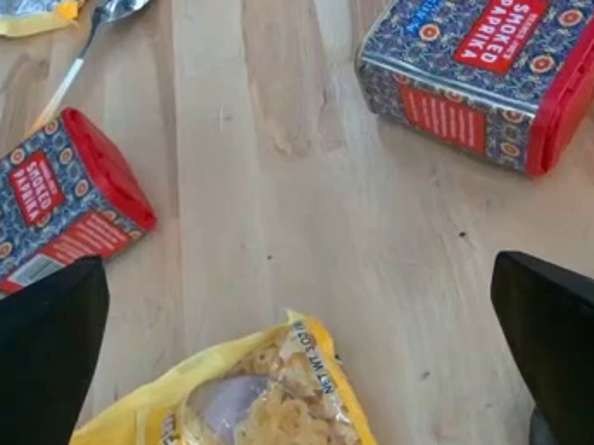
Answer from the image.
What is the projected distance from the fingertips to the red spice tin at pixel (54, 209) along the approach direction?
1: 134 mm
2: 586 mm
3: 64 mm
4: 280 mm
1
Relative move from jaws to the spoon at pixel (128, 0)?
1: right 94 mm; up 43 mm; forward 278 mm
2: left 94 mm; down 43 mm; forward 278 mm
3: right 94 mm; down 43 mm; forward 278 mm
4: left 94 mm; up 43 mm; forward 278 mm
4
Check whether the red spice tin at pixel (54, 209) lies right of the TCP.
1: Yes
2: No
2
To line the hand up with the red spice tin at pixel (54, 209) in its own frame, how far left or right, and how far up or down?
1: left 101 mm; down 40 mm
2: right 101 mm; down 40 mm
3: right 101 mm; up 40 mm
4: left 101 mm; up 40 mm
1
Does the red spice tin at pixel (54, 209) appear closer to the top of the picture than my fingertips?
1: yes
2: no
1
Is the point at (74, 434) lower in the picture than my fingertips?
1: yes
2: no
1
